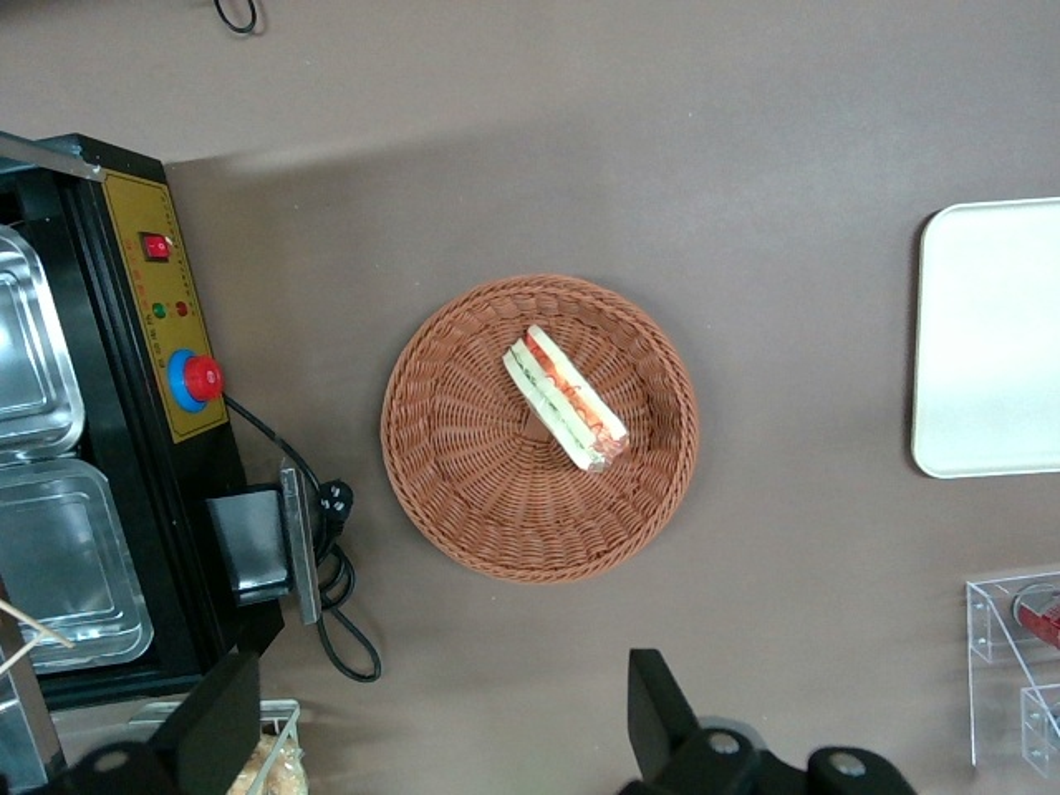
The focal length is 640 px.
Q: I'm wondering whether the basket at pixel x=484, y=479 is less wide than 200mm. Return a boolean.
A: false
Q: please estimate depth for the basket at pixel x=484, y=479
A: 64.2cm, roughly.
